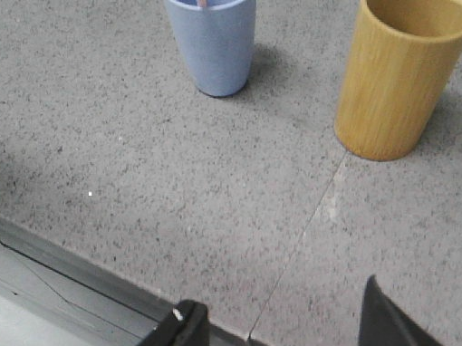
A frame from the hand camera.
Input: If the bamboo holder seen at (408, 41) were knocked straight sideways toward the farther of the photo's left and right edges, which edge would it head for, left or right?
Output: left
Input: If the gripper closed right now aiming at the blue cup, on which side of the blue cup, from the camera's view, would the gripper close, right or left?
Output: right
